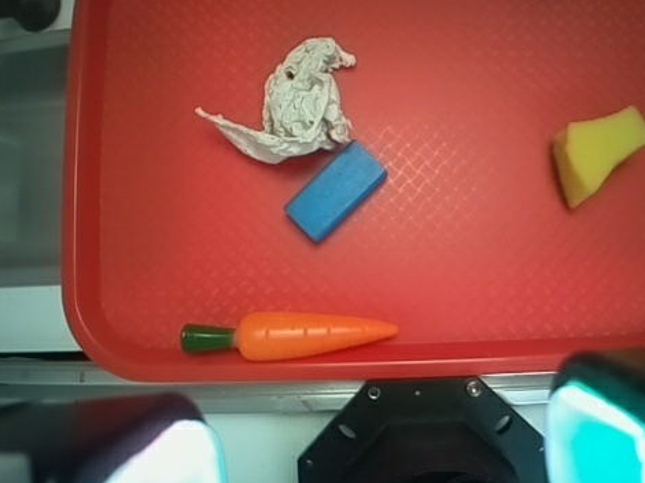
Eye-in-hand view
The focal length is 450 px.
[request] For my lab report, what is the width of the green sponge (cm)?
[reply] The true width of the green sponge is 4.0 cm.
[request] Check the length of the green sponge. Answer in cm.
[reply] The actual length of the green sponge is close to 6.9 cm.
